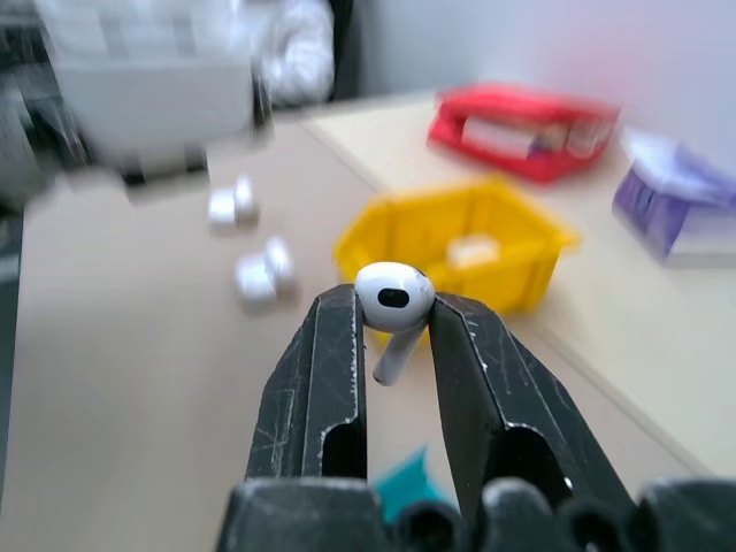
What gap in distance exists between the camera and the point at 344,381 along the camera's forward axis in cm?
6.2

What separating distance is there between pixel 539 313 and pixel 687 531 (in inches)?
14.82

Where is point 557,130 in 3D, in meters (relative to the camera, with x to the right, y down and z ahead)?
(0.251, -0.190, 0.578)

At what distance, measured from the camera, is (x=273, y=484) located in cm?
4.7

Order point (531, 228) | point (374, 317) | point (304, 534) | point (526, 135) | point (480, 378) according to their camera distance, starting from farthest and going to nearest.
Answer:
1. point (526, 135)
2. point (531, 228)
3. point (374, 317)
4. point (480, 378)
5. point (304, 534)

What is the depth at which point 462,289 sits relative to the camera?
0.328 meters

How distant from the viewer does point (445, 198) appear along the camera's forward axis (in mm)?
409

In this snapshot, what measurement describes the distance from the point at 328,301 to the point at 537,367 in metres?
0.038

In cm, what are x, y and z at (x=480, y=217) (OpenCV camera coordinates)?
(11.4, -5.8, 43.8)

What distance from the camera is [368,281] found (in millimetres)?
97

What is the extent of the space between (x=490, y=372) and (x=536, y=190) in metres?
0.584

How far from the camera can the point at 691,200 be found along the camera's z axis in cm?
44.5

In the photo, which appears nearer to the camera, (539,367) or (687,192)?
(539,367)

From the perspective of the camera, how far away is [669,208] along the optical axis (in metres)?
0.461

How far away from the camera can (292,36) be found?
3.313 feet

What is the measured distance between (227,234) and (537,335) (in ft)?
1.078

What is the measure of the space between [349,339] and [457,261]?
0.357 meters

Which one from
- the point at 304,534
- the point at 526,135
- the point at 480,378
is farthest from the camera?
the point at 526,135

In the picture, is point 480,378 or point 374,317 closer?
point 480,378

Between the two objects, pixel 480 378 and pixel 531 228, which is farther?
pixel 531 228

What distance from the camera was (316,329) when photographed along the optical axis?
0.240 feet

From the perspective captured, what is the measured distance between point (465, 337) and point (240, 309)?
0.343 metres

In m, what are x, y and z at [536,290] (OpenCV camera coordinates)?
(0.141, 0.011, 0.366)
